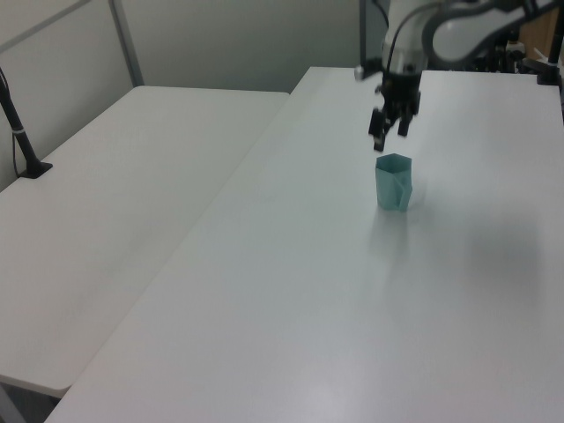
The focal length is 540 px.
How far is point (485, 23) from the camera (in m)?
0.853
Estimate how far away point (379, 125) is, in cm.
107.4
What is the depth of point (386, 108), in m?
1.073
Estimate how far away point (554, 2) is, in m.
0.817
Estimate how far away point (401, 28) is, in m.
0.978
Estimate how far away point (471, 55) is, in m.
0.888
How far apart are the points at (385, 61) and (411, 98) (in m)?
0.091
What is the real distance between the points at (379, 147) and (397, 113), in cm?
7.9
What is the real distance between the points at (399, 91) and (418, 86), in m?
0.042
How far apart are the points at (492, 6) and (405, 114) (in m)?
0.327
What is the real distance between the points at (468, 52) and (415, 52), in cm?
13.5
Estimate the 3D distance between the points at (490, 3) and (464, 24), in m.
0.047
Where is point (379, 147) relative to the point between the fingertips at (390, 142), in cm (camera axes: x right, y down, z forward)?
-3.3, 1.7, -4.4
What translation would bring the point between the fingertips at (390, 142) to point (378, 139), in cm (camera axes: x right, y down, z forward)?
-3.5, 0.1, -4.9
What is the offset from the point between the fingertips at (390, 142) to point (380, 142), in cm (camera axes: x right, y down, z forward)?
-3.2, 0.7, -5.1
